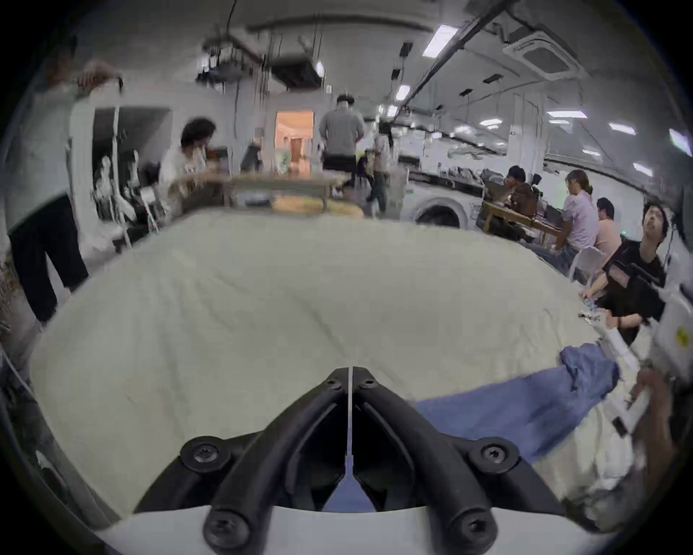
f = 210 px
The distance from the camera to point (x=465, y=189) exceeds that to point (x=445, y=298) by seven hundred nineteen millimetres.
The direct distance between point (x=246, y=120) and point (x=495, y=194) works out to five thousand eight hundred seventy-two millimetres.
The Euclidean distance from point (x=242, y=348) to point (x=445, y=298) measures four hundred six millimetres.
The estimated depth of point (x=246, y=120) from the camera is three thousand nine hundred eighty millimetres.
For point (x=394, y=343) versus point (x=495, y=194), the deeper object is point (x=495, y=194).
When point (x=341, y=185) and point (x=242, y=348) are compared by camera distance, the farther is point (x=341, y=185).
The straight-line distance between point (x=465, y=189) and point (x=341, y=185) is one thousand seven hundred one millimetres.
